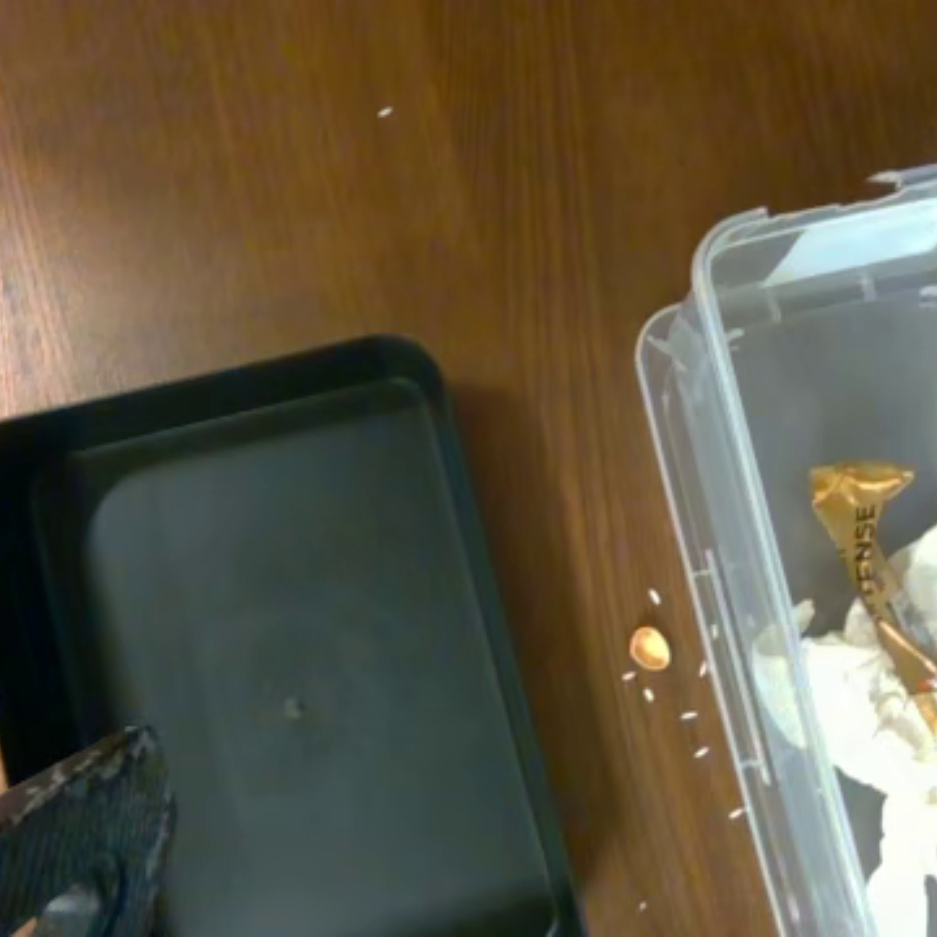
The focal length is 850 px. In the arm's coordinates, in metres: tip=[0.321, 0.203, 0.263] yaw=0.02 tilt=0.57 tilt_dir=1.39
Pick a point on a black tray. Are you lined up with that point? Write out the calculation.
Black tray: pixel (225, 555)
Spot straight below the gripper: (504, 616)
Error right in the picture ≈ -0.117 m
Error up in the picture ≈ 0.024 m
Picture right, in the arm's axes = (cos(yaw), sin(yaw)) = (cos(0.02), sin(0.02)) = (1.000, 0.020)
Picture up, in the arm's axes = (-sin(yaw), cos(yaw)) = (-0.020, 1.000)
Move = error right × picture right + error up × picture up = -0.117 × (1.000, 0.020) + 0.024 × (-0.020, 1.000) = (-0.117, 0.022) m
New position = tip + move = (0.321, 0.203) + (-0.117, 0.022) = (0.204, 0.225) m
Length of the move = √((-0.117)² + 0.022²) = 0.119 m
Lined up (within 0.02 m)? 0.119 ≥ 0.02, so no
